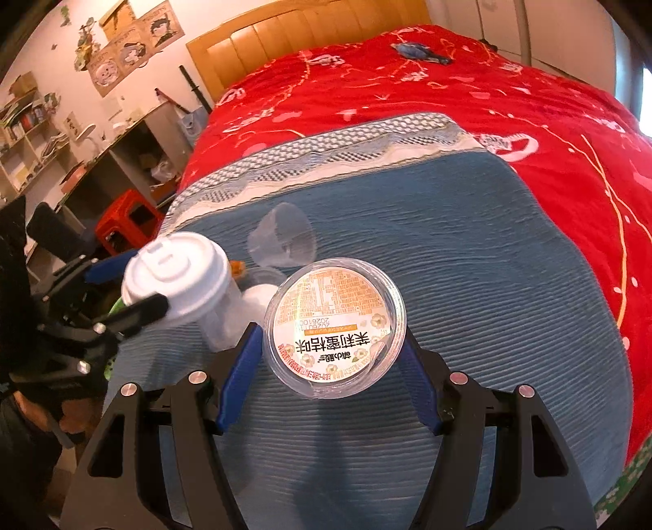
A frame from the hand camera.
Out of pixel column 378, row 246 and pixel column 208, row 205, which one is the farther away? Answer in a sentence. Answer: Between pixel column 208, row 205 and pixel column 378, row 246, the one that lies farther from the camera is pixel column 208, row 205.
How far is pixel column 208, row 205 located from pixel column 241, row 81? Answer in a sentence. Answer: Measured in 3D, the distance from pixel column 208, row 205 to pixel column 241, row 81 is 1265mm.
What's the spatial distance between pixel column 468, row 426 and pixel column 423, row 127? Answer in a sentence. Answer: The distance separating pixel column 468, row 426 and pixel column 423, row 127 is roughly 454mm.
